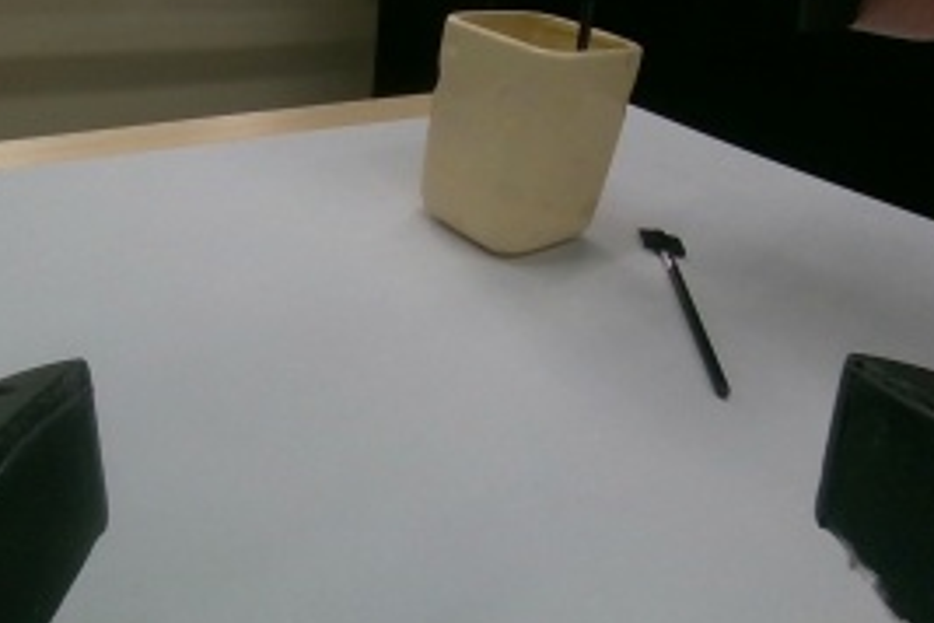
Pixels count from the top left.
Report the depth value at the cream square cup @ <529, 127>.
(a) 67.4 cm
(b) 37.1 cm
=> b
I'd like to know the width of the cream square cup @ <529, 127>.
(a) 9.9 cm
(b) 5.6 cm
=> a
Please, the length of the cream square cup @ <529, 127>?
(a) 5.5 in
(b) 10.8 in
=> a
